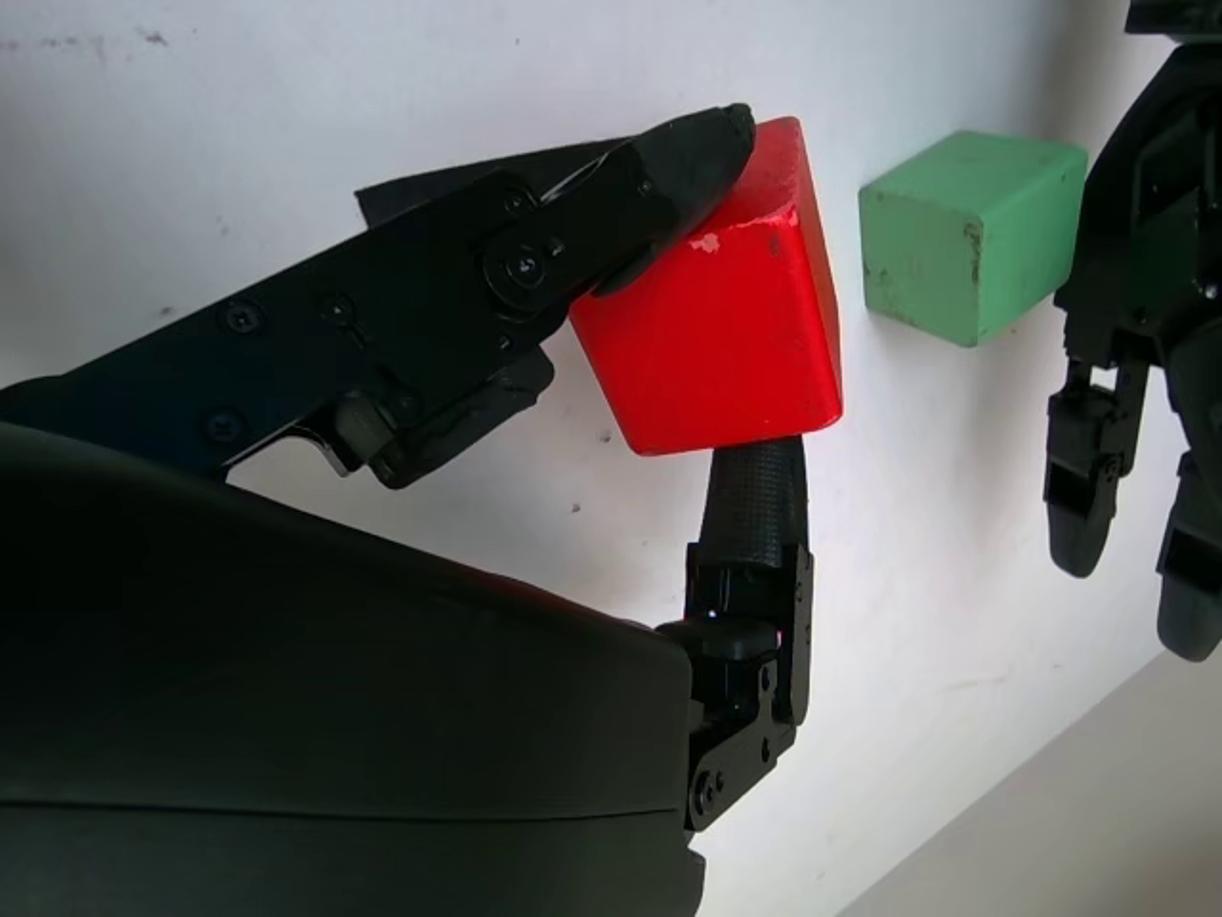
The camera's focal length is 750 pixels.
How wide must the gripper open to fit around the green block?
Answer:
Roughly 6.6 cm.
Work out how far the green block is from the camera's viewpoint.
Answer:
Roughly 21.6 cm.
